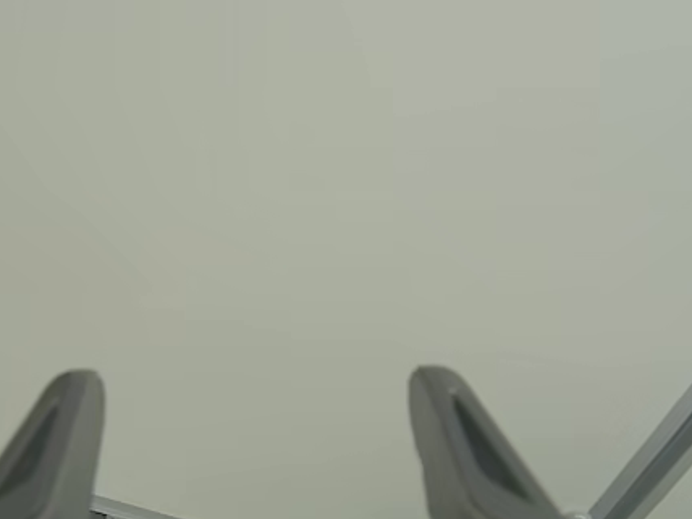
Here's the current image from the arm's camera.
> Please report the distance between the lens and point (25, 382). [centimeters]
70 cm
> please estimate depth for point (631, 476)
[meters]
0.86 m
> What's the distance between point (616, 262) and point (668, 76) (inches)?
7 in
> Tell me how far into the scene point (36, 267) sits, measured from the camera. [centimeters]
66 cm
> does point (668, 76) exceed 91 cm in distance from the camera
nope
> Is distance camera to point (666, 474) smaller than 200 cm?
yep
